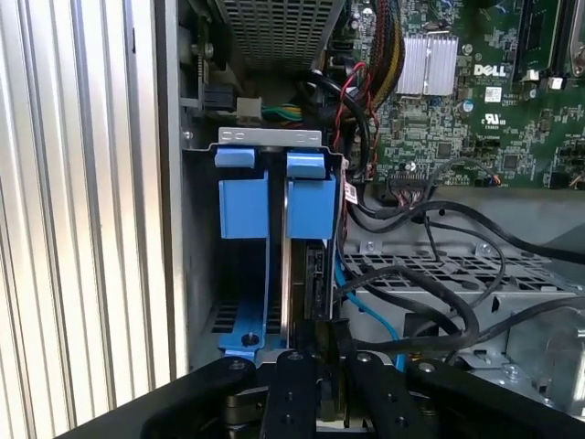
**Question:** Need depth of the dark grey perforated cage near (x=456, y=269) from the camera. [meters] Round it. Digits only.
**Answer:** 0.28

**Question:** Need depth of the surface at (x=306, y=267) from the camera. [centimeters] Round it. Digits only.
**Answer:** 17

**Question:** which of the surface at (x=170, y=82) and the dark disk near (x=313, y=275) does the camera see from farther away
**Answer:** dark disk near (x=313, y=275)

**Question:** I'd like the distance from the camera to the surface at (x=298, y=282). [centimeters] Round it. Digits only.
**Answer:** 17

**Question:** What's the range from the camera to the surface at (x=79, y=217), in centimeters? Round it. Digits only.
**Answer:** 30

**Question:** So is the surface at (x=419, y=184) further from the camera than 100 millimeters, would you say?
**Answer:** Yes.

